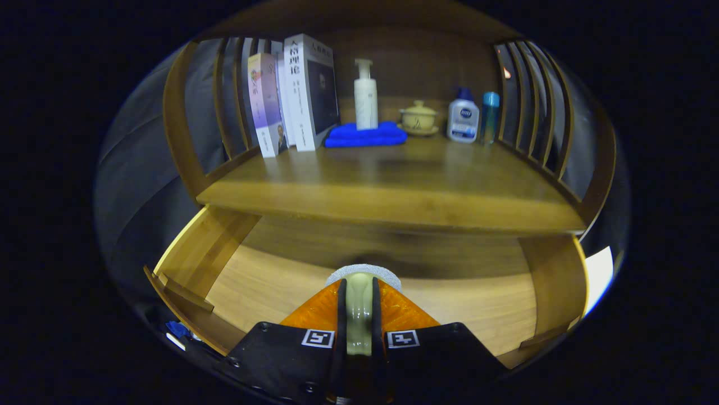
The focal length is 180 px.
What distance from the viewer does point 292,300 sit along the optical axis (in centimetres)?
19.0

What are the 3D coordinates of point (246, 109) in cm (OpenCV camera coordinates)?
(-22.4, -22.1, 24.6)

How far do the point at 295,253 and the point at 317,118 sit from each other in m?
0.25

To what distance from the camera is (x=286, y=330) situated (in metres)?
0.06

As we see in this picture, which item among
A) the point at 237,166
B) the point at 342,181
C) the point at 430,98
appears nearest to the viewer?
the point at 342,181

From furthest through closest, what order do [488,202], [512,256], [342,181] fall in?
1. [512,256]
2. [342,181]
3. [488,202]

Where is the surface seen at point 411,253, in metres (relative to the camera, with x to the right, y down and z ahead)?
(0.066, 0.069, 0.245)

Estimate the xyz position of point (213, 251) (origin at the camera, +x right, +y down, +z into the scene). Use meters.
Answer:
(-0.226, 0.071, 0.200)

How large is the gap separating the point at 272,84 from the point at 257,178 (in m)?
0.20

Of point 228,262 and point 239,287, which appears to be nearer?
point 239,287

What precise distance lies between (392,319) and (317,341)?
43 mm

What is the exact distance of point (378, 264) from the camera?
0.765 ft

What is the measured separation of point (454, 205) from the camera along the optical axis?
0.15 m

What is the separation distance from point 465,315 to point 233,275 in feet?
1.06

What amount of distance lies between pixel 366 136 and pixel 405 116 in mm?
104

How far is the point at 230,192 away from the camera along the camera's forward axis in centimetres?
19.3

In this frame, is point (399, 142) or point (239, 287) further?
point (399, 142)

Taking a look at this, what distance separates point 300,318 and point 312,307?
1.4 cm

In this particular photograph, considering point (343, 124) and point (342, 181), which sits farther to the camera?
point (343, 124)

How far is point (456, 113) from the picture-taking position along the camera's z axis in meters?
0.27

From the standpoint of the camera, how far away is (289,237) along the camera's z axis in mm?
277

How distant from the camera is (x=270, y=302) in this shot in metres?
0.18

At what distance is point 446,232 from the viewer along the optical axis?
13.0 centimetres
